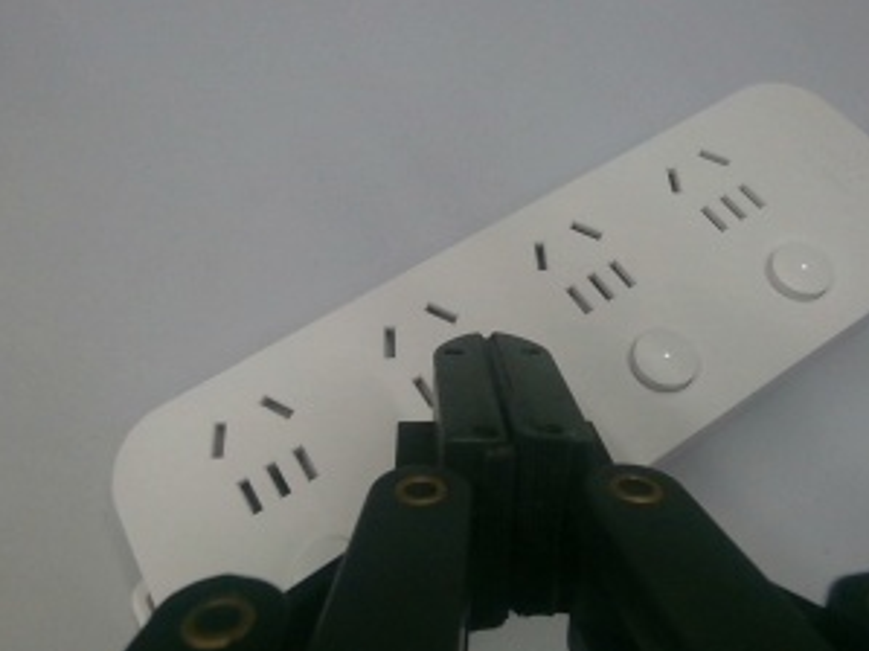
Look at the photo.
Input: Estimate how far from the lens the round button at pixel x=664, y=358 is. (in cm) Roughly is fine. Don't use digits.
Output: Fourteen centimetres.
